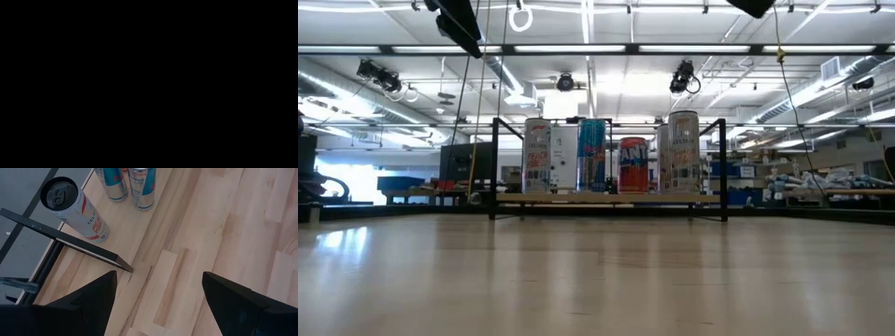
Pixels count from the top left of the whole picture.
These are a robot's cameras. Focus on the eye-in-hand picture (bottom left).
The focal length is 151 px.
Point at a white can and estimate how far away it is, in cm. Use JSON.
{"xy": [77, 207], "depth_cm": 21.7}
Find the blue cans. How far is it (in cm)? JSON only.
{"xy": [142, 187], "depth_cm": 28.3}
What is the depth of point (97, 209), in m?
0.38
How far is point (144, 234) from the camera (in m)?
0.40
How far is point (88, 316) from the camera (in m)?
0.06
